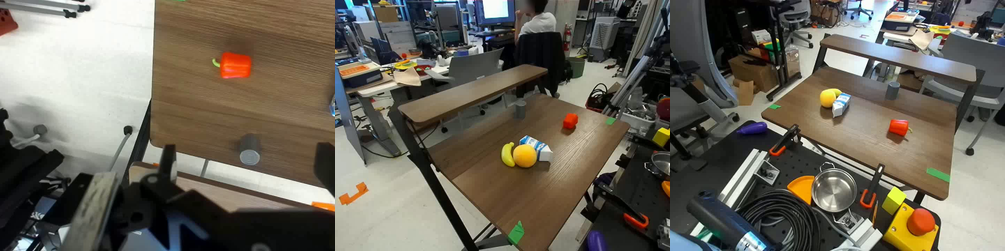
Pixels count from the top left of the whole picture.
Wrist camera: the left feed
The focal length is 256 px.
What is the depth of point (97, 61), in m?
1.582
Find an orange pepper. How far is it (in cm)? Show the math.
Location: (236, 65)
Endpoints: (231, 52), (231, 78)
Apparent span = 78 - 52 = 26 px
Real span ≈ 4.7 cm
Depth = focal length * real span / apparent span = 256 * 4.7 / 26 = 46.3 cm
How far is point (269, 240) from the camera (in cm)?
7.2
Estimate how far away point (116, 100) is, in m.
1.705
